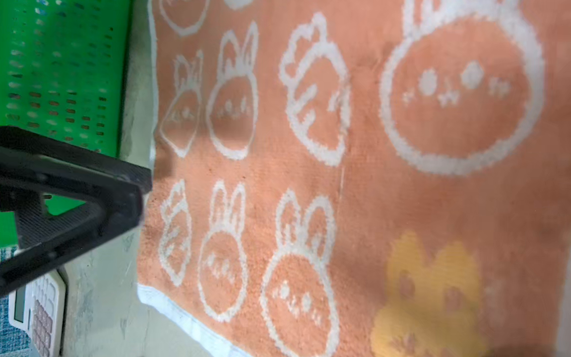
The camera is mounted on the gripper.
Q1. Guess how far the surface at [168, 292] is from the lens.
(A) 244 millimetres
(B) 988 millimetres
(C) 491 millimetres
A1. (A) 244 millimetres

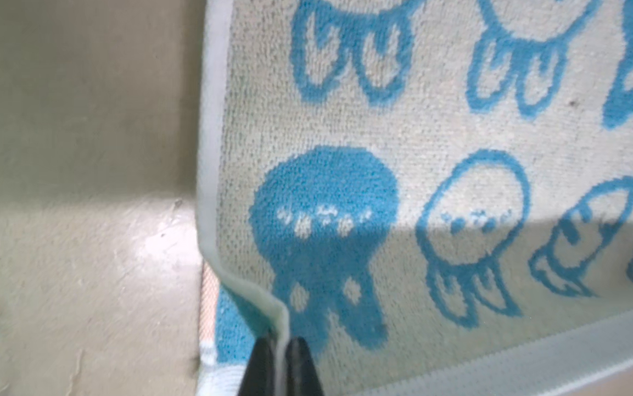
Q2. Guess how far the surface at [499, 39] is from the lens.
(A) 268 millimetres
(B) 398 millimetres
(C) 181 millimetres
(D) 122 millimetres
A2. (D) 122 millimetres

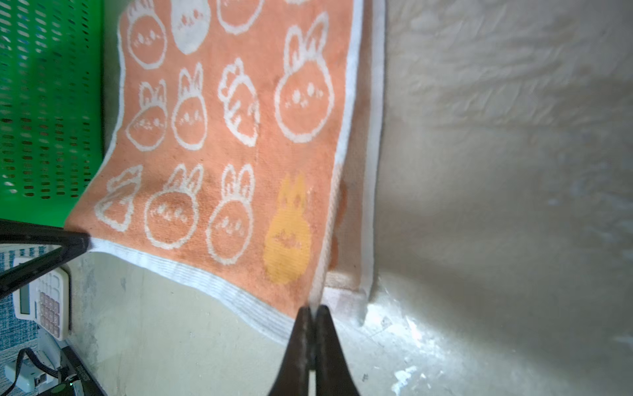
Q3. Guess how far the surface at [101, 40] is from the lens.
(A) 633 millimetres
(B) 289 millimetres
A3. (B) 289 millimetres

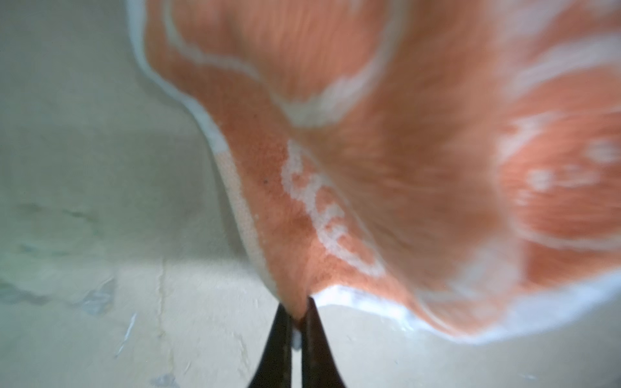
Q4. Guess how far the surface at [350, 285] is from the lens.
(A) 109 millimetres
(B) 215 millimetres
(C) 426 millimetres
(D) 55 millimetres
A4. (A) 109 millimetres

